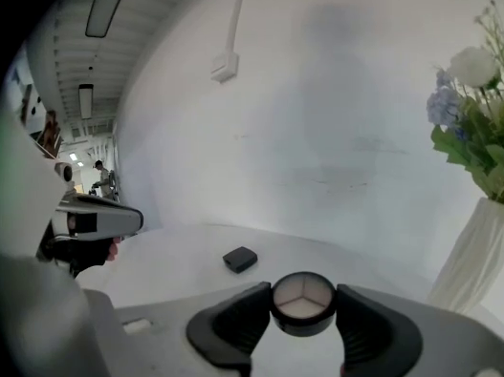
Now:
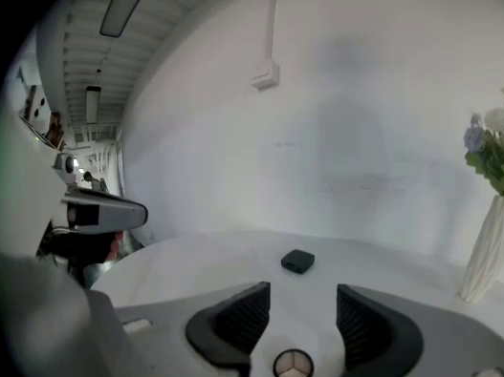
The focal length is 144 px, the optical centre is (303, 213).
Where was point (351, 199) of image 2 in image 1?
[307, 195]
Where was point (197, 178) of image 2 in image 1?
[175, 172]
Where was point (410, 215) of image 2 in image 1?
[377, 214]
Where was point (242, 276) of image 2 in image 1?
[188, 270]
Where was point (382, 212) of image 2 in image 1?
[342, 210]
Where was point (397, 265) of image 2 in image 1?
[349, 274]
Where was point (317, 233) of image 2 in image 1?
[276, 230]
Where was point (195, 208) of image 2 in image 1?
[175, 201]
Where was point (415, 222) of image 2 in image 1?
[383, 224]
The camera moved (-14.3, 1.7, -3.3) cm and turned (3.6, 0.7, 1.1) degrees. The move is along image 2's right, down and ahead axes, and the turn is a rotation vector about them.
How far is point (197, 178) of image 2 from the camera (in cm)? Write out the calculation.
Same point in image 1: (175, 172)
Lens distortion: too large to triangulate
Depth by eye: about 64.6 cm
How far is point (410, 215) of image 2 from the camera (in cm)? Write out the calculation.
Same point in image 1: (377, 214)
Lens distortion: too large to triangulate
Depth by eye: about 38.2 cm
